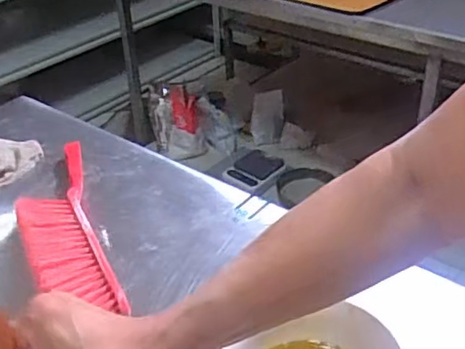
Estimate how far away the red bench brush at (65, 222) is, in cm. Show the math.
Edge pixels: (66, 143), (119, 313)
Real size across the line of sight ~ 22.1 cm
Size in pixels = sqrt((119 - 66)**2 + (313 - 143)**2) = 178 px
Focal length ~ 590 px
Depth = focal length * real size / size in pixels = 590 * 22.1 / 178 = 73.3 cm
